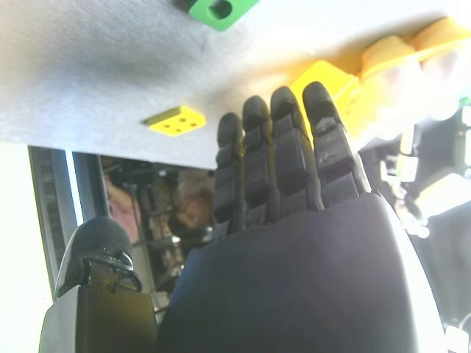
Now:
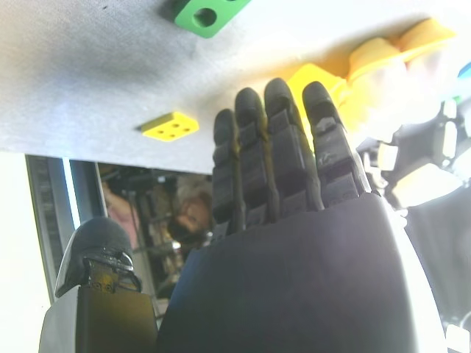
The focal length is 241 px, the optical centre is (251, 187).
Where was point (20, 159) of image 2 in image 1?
[23, 150]
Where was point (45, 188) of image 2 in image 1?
[48, 180]
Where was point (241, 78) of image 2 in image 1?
[251, 73]
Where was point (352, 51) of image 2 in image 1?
[366, 48]
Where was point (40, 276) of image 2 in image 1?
[42, 268]
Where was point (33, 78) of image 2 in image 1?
[40, 68]
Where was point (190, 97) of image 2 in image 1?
[198, 91]
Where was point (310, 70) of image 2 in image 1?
[323, 67]
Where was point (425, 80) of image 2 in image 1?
[439, 81]
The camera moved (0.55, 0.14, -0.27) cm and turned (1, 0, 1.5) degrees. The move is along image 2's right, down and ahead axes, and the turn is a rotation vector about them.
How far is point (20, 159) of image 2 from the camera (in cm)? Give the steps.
In image 1: (23, 150)
Lens distortion: small
Corrected for the turn = (23, 150) rotated by (-1, 0, -1.5) degrees = (23, 160)
Shift in x = 23 - 20 = 3 px, too small to triangulate
Depth ≈ 33.7 cm
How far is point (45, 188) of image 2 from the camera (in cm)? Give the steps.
In image 1: (48, 180)
Lens distortion: small
Corrected for the turn = (48, 180) rotated by (-1, 0, -1.5) degrees = (48, 190)
Shift in x = 48 - 45 = 3 px, too small to triangulate
Depth ≈ 35.1 cm
